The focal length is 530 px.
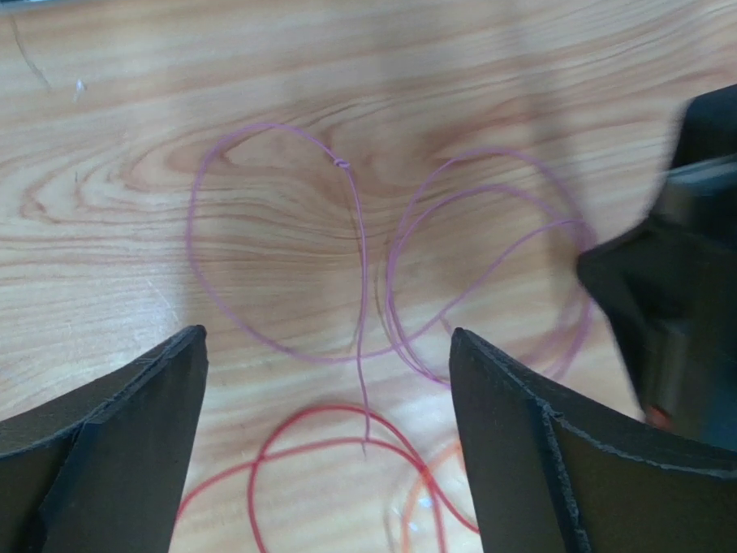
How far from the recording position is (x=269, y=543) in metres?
0.22

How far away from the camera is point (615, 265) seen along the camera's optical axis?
19.3 centimetres

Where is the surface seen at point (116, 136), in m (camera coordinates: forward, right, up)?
(0.190, -0.094, 0.052)

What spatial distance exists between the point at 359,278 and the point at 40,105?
136 millimetres

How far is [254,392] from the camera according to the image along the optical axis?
21.1cm

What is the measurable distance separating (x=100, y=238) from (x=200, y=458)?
0.10 metres

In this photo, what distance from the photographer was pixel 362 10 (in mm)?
204

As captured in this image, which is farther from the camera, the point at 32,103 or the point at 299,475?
the point at 299,475

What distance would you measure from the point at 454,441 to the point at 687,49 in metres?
0.20

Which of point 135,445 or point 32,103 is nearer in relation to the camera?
point 135,445

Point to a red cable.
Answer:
(316, 422)

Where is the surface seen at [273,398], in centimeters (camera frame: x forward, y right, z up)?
(21.3, -3.9, -5.0)

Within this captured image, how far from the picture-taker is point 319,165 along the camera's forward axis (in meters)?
0.21

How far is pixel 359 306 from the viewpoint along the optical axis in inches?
8.53

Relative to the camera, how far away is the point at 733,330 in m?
0.12

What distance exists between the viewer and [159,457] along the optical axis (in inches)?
4.11

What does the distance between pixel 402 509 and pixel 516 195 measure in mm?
144

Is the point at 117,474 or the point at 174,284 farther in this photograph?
the point at 174,284
